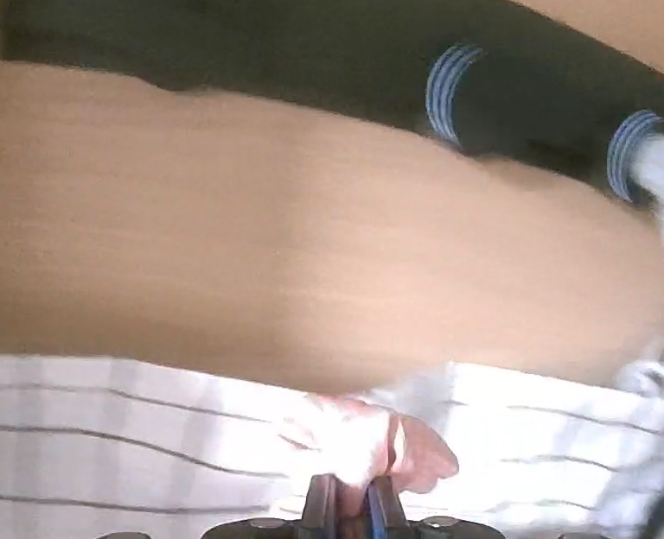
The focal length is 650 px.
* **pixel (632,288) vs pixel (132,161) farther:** Pixel (632,288)
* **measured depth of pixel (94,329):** 32.1 centimeters
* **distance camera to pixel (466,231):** 37.6 centimeters
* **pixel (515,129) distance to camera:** 33.2 centimeters
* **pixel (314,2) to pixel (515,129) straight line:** 12.5 centimeters
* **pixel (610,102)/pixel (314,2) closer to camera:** Pixel (314,2)
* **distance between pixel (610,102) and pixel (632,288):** 15.3 centimeters
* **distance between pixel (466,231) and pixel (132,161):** 19.1 centimeters
